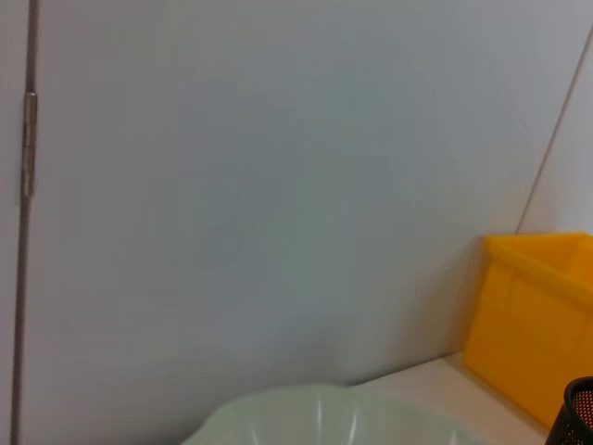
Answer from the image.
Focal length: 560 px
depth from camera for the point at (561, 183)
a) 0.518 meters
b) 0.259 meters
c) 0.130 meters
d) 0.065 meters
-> a)
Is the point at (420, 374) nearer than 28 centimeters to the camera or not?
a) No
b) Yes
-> a)
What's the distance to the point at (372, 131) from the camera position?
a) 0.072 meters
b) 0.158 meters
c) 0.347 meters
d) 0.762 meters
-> c)
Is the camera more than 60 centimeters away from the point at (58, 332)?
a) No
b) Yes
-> a)
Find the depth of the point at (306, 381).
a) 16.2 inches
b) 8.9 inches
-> a)
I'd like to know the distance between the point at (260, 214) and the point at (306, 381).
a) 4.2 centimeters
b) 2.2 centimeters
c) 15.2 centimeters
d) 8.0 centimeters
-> c)
